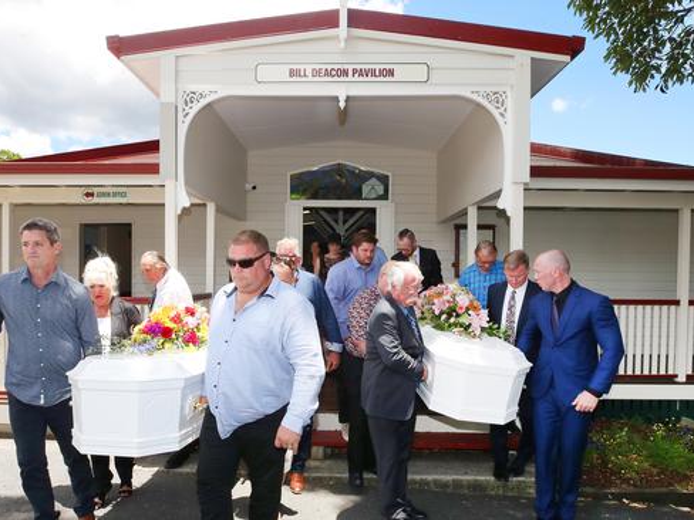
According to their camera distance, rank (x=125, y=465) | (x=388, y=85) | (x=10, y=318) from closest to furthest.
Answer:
(x=10, y=318) < (x=125, y=465) < (x=388, y=85)

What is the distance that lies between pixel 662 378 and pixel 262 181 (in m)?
7.14

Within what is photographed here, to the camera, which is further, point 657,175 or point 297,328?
point 657,175

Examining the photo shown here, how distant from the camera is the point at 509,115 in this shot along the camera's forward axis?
5.83 meters

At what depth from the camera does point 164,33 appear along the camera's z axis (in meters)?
5.77

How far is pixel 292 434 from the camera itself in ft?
8.35

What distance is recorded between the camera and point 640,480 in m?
5.14

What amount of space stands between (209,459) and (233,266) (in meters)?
0.96

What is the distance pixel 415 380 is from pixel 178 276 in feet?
7.10

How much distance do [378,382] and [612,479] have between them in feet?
9.56

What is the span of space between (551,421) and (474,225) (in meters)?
4.81

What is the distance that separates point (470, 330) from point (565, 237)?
708 cm

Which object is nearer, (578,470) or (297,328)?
(297,328)

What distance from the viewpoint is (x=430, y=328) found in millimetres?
4357

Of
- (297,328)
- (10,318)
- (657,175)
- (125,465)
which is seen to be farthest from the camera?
(657,175)

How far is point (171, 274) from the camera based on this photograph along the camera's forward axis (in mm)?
4594

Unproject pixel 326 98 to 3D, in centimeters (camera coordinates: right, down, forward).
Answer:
(-27, -211, 738)

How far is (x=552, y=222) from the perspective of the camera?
409 inches

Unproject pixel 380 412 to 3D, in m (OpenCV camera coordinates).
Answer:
(0.22, 0.99, 3.67)

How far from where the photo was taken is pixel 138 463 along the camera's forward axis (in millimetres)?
5188

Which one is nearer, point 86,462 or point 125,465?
point 86,462

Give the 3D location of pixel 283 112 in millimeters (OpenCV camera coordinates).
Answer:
(-895, -2077, 7962)

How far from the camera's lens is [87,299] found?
3.49m
